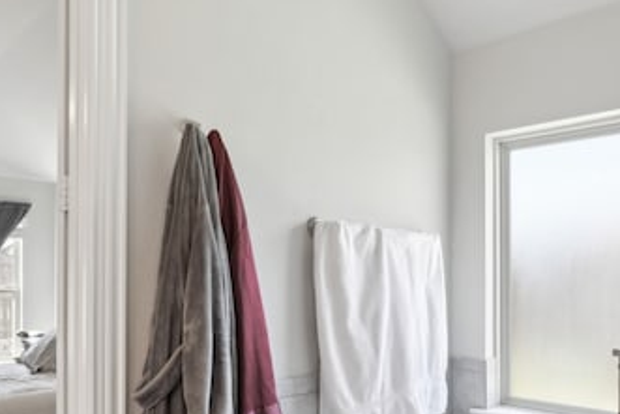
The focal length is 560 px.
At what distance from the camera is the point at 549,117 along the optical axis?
2242mm

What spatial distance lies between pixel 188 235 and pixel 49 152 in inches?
176

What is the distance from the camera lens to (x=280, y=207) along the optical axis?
1.81m

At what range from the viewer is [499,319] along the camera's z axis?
2.41 m

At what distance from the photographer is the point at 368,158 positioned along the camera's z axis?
84.2 inches

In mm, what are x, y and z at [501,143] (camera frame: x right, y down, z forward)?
(864, -279, 2510)

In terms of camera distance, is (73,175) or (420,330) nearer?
(73,175)

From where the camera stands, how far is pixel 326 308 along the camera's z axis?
1817 mm

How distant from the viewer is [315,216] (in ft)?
6.28

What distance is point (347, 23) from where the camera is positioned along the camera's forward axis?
2.13 meters

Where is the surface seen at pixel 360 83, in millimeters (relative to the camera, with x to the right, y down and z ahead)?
(196, -453, 2154)

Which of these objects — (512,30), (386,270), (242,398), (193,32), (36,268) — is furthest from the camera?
(36,268)

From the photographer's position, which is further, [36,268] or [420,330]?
[36,268]

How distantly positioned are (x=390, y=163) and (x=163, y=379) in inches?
49.5

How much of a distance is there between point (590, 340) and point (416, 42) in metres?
1.43

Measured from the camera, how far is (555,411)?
7.25ft

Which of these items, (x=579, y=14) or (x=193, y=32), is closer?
(x=193, y=32)

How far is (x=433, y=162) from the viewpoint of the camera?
8.04 ft

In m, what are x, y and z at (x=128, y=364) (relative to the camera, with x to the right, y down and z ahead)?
(-0.46, 0.41, 1.44)

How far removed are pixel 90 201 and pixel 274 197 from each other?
0.57m

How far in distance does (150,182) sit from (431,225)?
129 cm

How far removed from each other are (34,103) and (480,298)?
3.78m

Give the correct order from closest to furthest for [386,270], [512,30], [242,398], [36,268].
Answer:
[242,398] < [386,270] < [512,30] < [36,268]
